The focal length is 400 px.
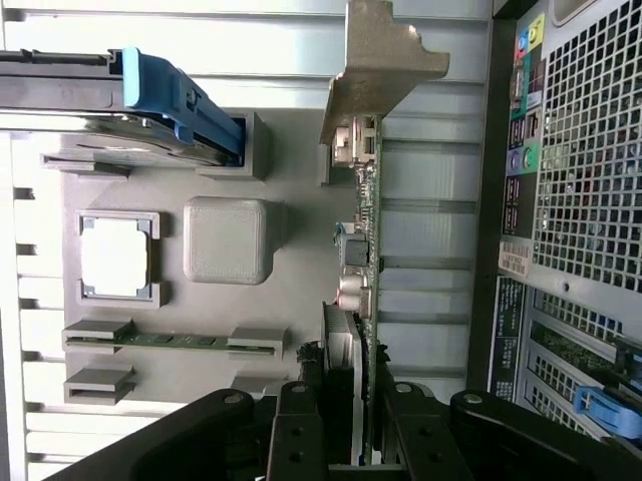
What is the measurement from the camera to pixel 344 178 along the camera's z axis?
0.821 ft

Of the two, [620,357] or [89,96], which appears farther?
[620,357]

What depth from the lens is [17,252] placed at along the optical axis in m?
0.282

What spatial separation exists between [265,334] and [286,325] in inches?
0.68

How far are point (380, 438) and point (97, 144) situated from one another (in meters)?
0.147

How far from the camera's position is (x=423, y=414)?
0.311 feet

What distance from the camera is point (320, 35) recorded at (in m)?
0.259

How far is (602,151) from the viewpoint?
16.4 centimetres

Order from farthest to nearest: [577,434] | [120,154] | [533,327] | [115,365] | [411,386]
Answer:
1. [115,365]
2. [533,327]
3. [120,154]
4. [411,386]
5. [577,434]

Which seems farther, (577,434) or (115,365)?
(115,365)

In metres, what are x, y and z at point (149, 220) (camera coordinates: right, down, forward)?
(-0.111, -0.016, 0.258)

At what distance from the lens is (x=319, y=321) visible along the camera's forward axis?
0.274 meters

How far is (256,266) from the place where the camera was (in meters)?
0.130

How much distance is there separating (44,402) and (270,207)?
0.913ft

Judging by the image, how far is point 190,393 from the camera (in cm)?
28.0

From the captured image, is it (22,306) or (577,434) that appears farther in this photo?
(22,306)

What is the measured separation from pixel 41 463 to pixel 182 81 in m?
0.325

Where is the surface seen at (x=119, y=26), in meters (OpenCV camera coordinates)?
(-0.135, -0.148, 0.264)

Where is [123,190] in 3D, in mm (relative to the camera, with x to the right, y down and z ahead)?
(-133, -37, 267)

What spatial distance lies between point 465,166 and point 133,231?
0.223m

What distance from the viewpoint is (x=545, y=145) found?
8.15 inches

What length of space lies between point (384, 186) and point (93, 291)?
0.208 meters

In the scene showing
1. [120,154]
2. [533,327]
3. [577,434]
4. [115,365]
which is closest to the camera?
[577,434]
